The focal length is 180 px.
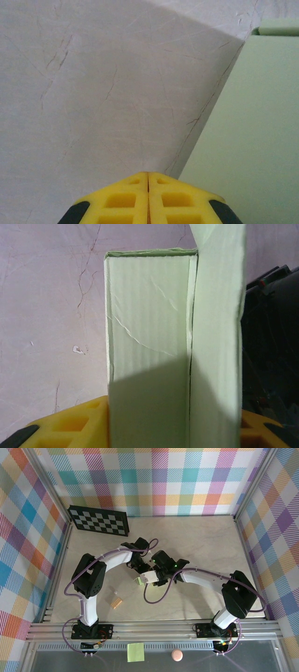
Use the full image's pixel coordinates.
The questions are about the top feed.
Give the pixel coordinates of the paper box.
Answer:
[243,131]

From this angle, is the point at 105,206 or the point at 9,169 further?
the point at 9,169

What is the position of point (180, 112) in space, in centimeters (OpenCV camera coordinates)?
(2.0, 0.0, 10.7)

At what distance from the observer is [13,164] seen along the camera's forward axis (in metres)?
0.096

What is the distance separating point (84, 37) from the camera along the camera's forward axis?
0.293 feet

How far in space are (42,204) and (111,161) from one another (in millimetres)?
47

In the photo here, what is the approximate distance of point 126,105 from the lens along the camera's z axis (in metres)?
0.100

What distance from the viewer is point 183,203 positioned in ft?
0.235

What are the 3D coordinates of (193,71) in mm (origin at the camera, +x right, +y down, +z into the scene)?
(27, -23, 103)

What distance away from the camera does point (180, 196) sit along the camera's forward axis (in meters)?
0.071

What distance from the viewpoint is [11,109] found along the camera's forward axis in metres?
0.091

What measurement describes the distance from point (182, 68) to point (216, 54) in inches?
0.84

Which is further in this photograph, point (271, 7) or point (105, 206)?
point (271, 7)

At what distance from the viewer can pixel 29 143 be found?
0.314 feet

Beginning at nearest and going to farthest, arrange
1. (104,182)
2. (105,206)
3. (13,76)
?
(105,206) → (13,76) → (104,182)

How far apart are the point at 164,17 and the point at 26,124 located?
0.090m

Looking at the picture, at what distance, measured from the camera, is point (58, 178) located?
103mm

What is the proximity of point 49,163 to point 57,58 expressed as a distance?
0.186 feet
